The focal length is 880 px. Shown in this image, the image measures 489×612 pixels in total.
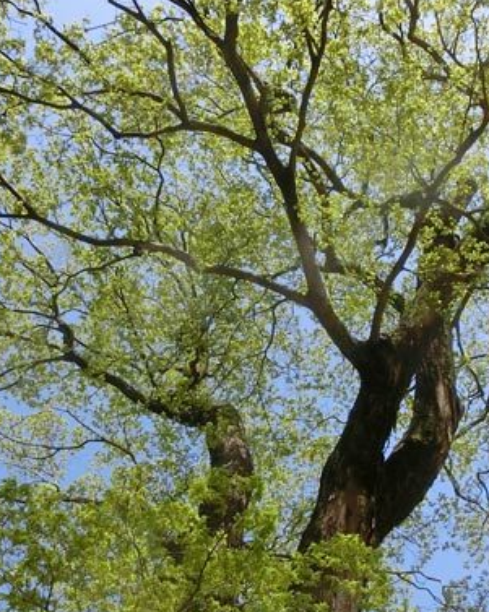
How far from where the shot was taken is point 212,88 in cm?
992

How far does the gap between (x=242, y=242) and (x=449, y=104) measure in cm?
249

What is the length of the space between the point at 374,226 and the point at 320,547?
4556 millimetres

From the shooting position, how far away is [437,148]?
7820mm

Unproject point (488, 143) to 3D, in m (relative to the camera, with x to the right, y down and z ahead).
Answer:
(2.77, -1.85, 9.80)

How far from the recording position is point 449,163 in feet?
23.6

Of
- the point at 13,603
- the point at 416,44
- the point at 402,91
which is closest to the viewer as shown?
the point at 13,603

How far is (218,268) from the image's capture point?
848 centimetres

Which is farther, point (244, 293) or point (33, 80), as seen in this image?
point (244, 293)

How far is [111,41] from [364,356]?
397 cm

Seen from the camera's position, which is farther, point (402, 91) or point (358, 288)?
point (358, 288)

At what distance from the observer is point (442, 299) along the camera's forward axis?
8113 mm

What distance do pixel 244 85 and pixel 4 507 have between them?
13.0ft

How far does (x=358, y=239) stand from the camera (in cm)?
842

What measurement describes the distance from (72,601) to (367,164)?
499 centimetres

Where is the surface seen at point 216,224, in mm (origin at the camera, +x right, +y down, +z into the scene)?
(-290, -861, 9299)

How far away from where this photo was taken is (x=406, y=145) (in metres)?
7.57

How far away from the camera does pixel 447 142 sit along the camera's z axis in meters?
7.92

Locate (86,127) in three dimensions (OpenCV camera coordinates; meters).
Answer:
(-1.58, -1.80, 8.89)

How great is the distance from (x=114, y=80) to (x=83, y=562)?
522 centimetres

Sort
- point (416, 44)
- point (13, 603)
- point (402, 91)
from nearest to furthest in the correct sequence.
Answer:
point (13, 603), point (402, 91), point (416, 44)

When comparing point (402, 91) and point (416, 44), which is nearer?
point (402, 91)

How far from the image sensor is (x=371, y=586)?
16.2ft
